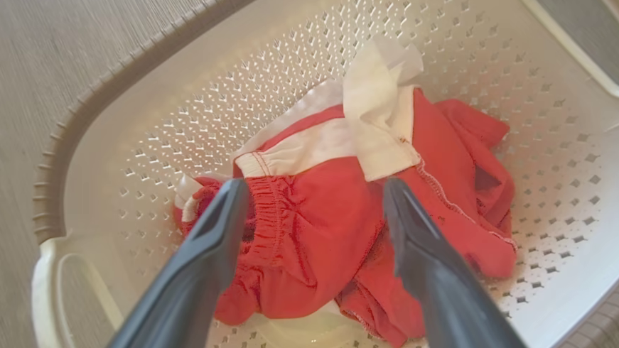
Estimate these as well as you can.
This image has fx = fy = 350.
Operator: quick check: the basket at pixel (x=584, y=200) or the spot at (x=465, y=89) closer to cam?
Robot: basket at pixel (x=584, y=200)
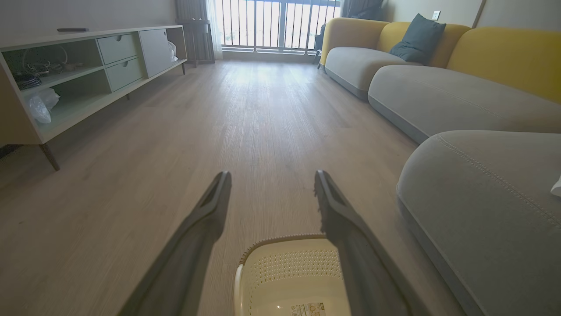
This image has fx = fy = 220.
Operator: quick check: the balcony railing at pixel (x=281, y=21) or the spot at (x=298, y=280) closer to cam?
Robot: spot at (x=298, y=280)
